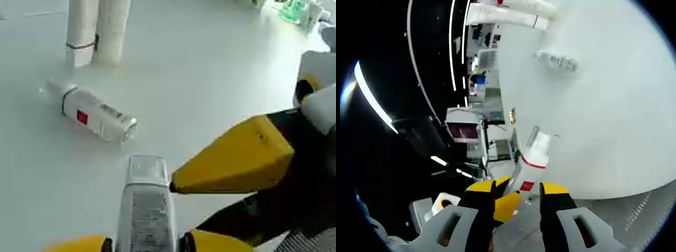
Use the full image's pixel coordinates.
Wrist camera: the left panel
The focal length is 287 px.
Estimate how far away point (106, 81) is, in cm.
38.9
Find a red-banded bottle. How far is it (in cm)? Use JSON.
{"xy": [112, 5], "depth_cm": 37.5}
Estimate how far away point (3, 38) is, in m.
0.430
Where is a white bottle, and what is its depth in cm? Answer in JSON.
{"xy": [145, 228], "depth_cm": 10.1}
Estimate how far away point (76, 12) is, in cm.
35.1
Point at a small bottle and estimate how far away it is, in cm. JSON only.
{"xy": [95, 111], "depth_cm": 29.1}
